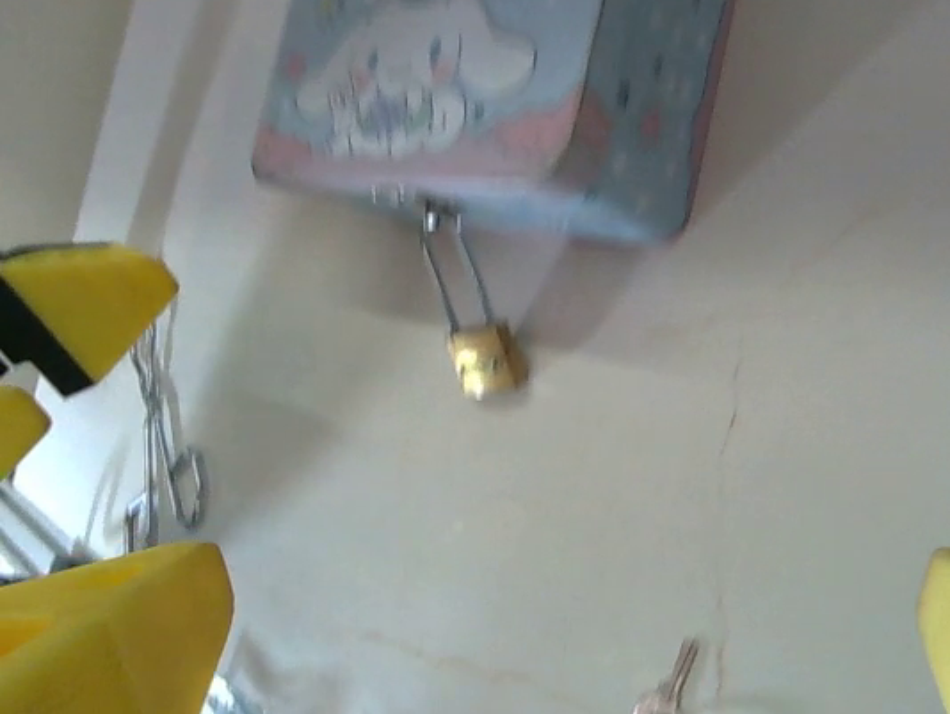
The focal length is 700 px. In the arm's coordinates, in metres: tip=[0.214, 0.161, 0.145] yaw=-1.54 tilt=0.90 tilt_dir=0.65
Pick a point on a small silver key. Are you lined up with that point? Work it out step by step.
Small silver key: at (659, 713)
Where the gripper would land if lowered straight down: (846, 534)
Offset right in the picture ≈ -0.063 m
Offset up in the picture ≈ -0.057 m
Picture right, in the arm's axes = (cos(yaw), sin(yaw)) = (cos(-1.54), sin(-1.54)) = (0.031, -1.000)
Picture up, in the arm's axes = (-sin(yaw), cos(yaw)) = (1.000, 0.031)
Move = offset right * picture right + offset up * picture up = -0.063 * (0.031, -1.000) + (-0.057) * (1.000, 0.031) = (-0.059, 0.061) m
Target = tip + move = (0.214, 0.161) + (-0.059, 0.061) = (0.155, 0.222) m
Length of the move = sqrt((-0.059)^2 + 0.061^2) = 0.085 m
Lined up (within 0.02 m)? 0.085 >= 0.02, so no
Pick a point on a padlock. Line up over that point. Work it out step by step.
Padlock: at (491, 365)
Where the gripper would land if lowered straight down: (846, 534)
Offset right in the picture ≈ -0.123 m
Offset up in the picture ≈ 0.059 m
Picture right, in the arm's axes = (cos(yaw), sin(yaw)) = (cos(-1.54), sin(-1.54)) = (0.031, -1.000)
Picture up, in the arm's axes = (-sin(yaw), cos(yaw)) = (1.000, 0.031)
Move = offset right * picture right + offset up * picture up = -0.123 * (0.031, -1.000) + 0.059 * (1.000, 0.031) = (0.055, 0.125) m
Target = tip + move = (0.214, 0.161) + (0.055, 0.125) = (0.269, 0.286) m
Length of the move = sqrt(0.055^2 + 0.125^2) = 0.137 m
Lined up to begin with (within 0.02 m)? 0.137 >= 0.02, so no
